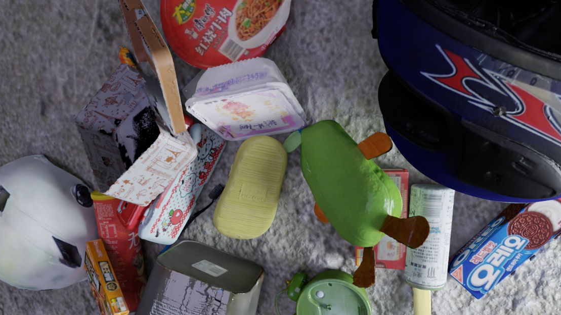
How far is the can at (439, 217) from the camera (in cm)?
66.5
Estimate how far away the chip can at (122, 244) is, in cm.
80.7
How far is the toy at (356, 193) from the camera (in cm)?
64.1
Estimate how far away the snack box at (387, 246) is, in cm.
70.2
